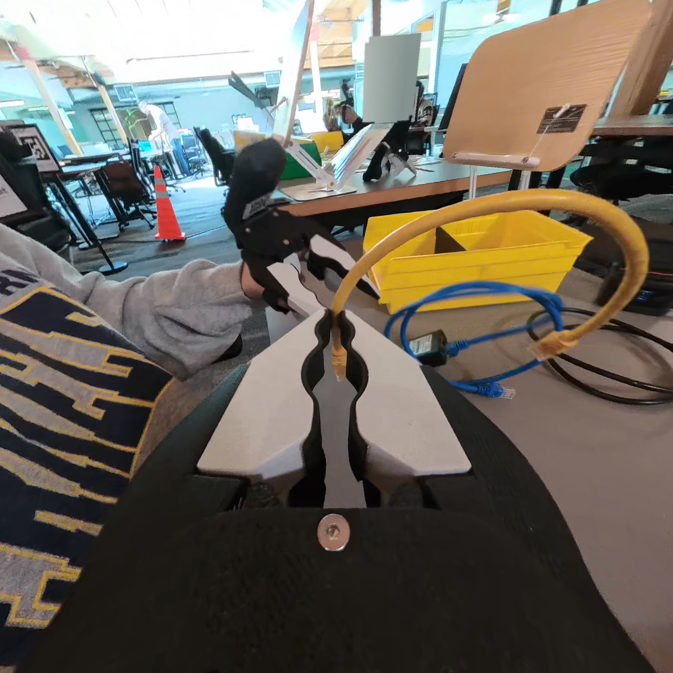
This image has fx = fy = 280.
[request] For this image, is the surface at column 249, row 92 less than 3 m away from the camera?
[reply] yes
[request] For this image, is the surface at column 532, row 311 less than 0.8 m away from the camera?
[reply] yes
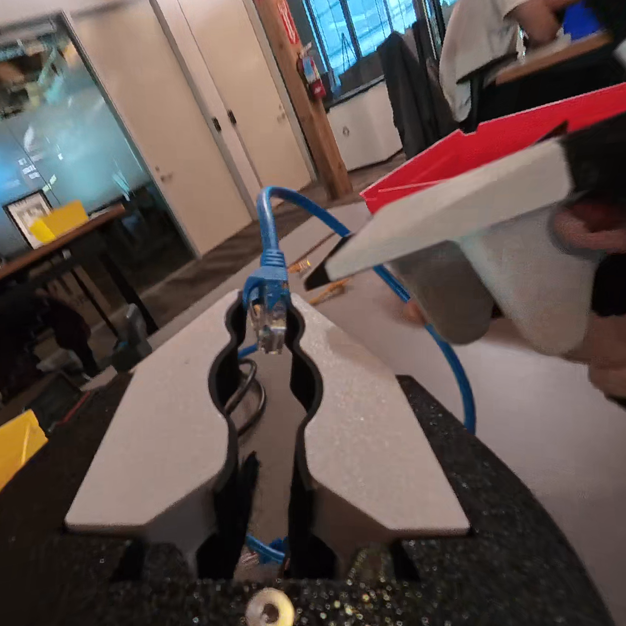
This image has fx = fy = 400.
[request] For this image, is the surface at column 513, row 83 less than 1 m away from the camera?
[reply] no
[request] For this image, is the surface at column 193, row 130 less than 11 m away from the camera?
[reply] yes
